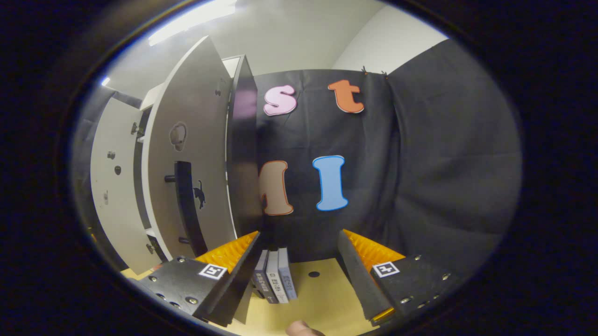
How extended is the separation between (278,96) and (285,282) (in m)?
1.045

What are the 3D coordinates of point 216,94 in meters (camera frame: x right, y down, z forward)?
(-0.214, -0.225, 0.291)

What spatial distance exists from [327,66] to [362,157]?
1939 millimetres

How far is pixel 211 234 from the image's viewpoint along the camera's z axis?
0.246 m

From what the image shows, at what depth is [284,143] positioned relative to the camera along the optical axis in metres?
0.779

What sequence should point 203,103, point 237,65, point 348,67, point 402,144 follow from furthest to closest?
point 348,67 → point 402,144 → point 237,65 → point 203,103

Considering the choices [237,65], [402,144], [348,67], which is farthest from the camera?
[348,67]

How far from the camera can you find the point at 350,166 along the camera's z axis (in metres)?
0.767

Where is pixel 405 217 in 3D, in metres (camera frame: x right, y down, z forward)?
(0.620, 0.306, 0.684)

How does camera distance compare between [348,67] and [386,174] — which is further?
[348,67]

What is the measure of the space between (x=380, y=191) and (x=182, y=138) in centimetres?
88.8

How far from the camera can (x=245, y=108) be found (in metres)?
0.484

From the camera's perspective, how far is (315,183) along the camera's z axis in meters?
0.771

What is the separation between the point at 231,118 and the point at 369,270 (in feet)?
1.466

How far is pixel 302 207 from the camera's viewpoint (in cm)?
77.2

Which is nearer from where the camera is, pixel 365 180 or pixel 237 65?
pixel 237 65

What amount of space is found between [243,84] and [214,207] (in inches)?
18.60

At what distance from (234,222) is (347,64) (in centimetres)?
200.6

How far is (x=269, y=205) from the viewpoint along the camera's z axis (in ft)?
2.515

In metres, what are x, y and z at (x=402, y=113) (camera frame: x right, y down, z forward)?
(0.625, -0.404, 0.685)

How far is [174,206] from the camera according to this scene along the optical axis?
0.535 ft

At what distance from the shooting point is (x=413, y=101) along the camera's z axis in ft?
1.921
